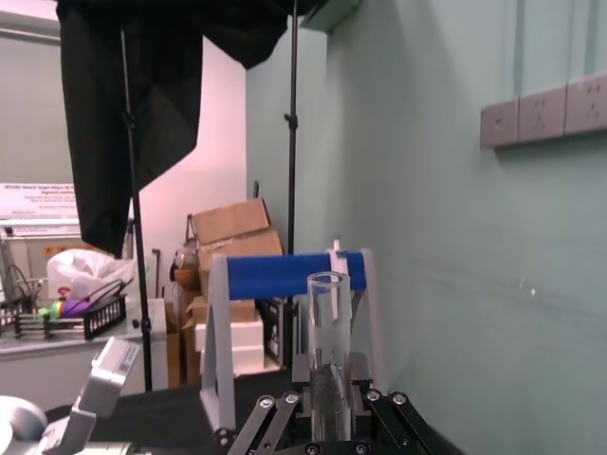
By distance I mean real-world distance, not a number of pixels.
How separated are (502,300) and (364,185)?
61.6 centimetres

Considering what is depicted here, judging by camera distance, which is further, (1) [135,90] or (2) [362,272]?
(1) [135,90]

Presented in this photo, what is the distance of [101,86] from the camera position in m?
1.02

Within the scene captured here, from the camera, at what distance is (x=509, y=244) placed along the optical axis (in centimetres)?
77.8

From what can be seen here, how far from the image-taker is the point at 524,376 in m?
0.76

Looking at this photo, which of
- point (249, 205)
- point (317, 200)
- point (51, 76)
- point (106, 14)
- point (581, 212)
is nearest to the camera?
point (581, 212)

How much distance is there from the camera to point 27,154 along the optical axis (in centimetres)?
230.6

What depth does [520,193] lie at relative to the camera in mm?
755

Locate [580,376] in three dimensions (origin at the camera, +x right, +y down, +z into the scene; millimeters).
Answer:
(487, 255, 658)

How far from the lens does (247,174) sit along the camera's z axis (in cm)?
273.8

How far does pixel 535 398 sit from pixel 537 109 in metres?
0.56

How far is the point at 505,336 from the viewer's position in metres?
0.79

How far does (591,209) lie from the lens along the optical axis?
634mm

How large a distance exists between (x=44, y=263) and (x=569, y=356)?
1.79 meters

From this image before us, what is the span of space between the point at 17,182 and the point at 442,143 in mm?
2535

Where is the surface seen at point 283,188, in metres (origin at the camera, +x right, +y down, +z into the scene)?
(-0.131, -0.247, 2.033)

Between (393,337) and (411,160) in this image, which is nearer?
(411,160)

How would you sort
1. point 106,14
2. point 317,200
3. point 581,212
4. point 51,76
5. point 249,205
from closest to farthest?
point 581,212
point 106,14
point 317,200
point 249,205
point 51,76

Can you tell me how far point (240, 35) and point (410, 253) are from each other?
0.83 meters

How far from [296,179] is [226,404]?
1.39 meters

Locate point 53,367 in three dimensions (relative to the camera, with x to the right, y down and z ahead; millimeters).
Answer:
(-733, 387, 1068)

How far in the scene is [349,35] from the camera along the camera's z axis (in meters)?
1.34

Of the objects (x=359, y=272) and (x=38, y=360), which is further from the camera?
(x=38, y=360)
